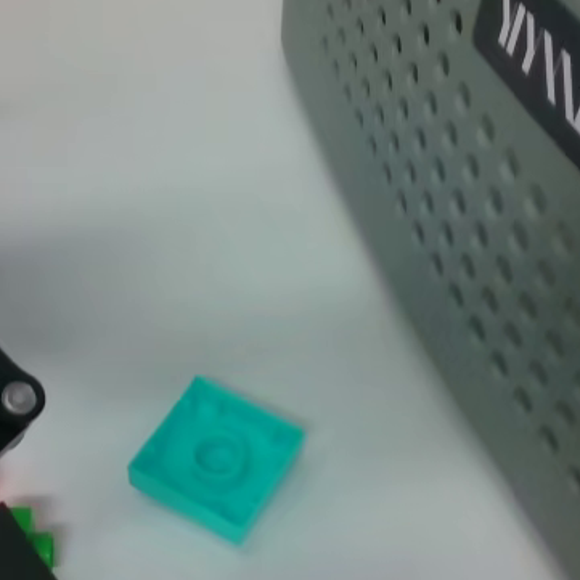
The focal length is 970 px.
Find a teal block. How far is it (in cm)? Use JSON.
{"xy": [214, 463], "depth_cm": 23.5}
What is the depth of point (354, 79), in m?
0.255
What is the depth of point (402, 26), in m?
0.220
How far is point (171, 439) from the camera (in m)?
0.238
